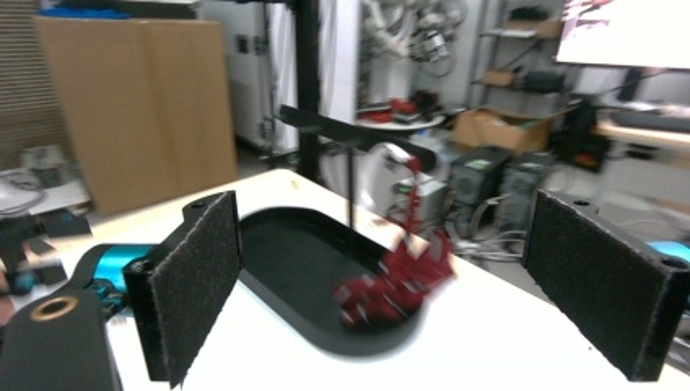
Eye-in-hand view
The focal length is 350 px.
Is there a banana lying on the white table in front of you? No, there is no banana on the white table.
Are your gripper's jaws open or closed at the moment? Your gripper's jaws are open.
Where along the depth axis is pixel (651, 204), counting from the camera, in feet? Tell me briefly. The distance between the lens and pixel (651, 204) is 6.7 feet.
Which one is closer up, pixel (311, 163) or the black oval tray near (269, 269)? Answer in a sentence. Of pixel (311, 163) and the black oval tray near (269, 269), the camera is closer to the black oval tray near (269, 269).
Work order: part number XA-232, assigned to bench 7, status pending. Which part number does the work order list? XA-232
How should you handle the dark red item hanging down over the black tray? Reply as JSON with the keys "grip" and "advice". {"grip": "gentle", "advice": "Close slowly on the dark red item and lift it clear of the tray and the stand without tugging."}
